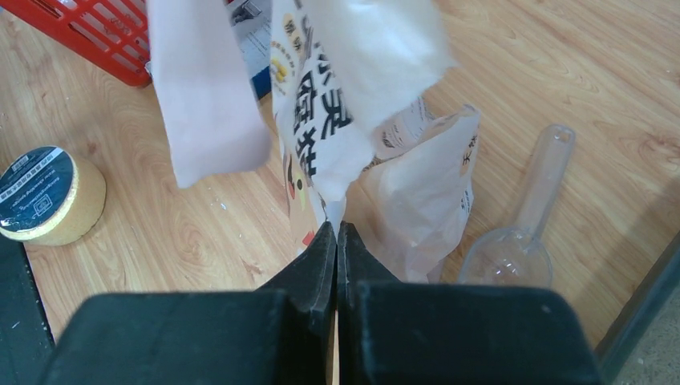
At what distance from the camera does the surface at (629, 327) appear?
1) 20 cm
2) 35 cm
1)
Give me the range from the camera to the surface at (56, 242).
1) 36 cm
2) 59 cm
1)
Please determine how far apart the surface at (309, 83) and the surface at (56, 242) are.
1) 118 cm
2) 36 cm
3) 80 cm
4) 54 cm
2)
I'd like to know the distance between the surface at (146, 249) and the surface at (362, 110).
1) 55 cm
2) 33 cm
2)
Distance of the surface at (146, 249) from the lens?
1) 35 cm
2) 76 cm
1)
Along the viewing direction, how far away is the surface at (659, 292)?
1) 20 cm
2) 32 cm
1)
